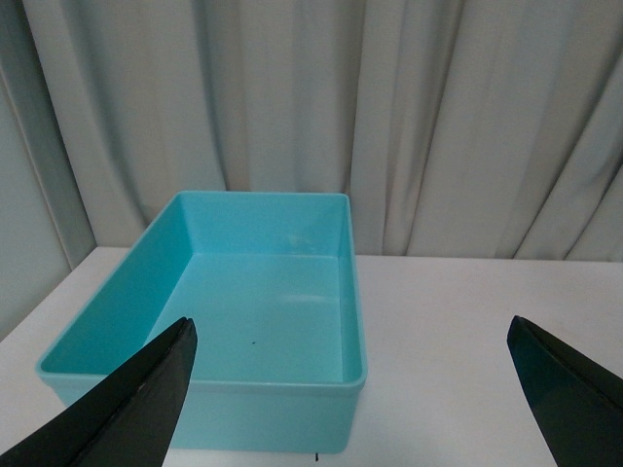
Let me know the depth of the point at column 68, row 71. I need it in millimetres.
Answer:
The range from the camera to the point at column 68, row 71 is 456 mm.
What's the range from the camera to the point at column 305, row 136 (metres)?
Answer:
The distance between the lens and the point at column 305, row 136 is 0.496 m.
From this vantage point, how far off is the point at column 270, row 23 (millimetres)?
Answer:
The point at column 270, row 23 appears at a camera distance of 418 mm.
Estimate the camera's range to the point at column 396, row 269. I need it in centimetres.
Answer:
The range from the camera to the point at column 396, row 269 is 57.0 cm.
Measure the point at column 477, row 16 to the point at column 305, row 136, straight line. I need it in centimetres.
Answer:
The distance from the point at column 477, row 16 to the point at column 305, row 136 is 22.9 cm.
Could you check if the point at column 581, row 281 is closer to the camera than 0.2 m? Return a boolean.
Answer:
false
